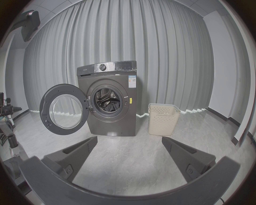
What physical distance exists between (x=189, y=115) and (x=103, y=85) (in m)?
1.710

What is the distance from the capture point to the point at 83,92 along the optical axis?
2.077 ft

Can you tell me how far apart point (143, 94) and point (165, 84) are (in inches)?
17.27

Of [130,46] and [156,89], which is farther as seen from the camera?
[156,89]

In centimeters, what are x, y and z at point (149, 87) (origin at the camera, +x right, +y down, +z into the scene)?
(36.9, -24.9, 117.0)

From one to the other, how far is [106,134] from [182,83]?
1540 mm

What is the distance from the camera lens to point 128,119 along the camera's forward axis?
71.9 centimetres

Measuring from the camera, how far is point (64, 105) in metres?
1.226

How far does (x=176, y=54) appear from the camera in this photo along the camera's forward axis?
911 millimetres

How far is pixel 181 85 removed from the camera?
110.7 centimetres

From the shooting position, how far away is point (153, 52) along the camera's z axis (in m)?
0.939

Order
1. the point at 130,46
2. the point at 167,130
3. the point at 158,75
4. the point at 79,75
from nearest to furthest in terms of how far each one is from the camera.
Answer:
1. the point at 79,75
2. the point at 167,130
3. the point at 130,46
4. the point at 158,75

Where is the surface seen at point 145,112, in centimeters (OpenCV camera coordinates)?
(35.5, 20.6, 134.1)

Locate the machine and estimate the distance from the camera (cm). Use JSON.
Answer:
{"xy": [112, 126], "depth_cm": 76.0}

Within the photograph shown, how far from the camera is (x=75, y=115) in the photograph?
1.276 meters

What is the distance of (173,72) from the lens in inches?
40.66

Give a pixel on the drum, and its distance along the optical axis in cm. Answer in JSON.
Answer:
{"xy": [104, 93], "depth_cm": 91.0}

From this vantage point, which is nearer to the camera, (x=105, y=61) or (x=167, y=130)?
(x=167, y=130)

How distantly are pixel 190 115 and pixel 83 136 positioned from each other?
78.00 inches
